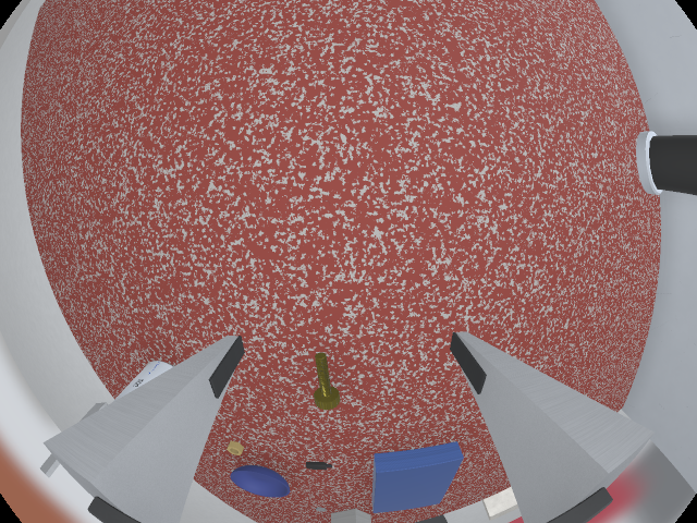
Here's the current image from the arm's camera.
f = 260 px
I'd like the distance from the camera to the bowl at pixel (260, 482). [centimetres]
27.9cm or so.
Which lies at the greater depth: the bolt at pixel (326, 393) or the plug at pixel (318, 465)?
the plug
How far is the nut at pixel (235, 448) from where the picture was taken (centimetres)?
24.8cm.
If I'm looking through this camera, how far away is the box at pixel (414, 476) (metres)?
Roughly 0.239m.
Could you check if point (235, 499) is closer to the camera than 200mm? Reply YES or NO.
NO
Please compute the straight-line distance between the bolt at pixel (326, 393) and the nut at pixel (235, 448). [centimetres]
Roughly 17.2cm.
